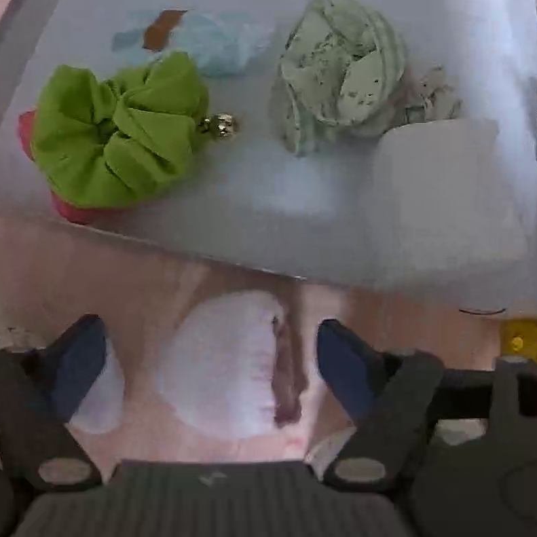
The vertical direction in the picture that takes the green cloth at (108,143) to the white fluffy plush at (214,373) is down.
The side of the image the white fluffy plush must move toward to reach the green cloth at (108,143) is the left.
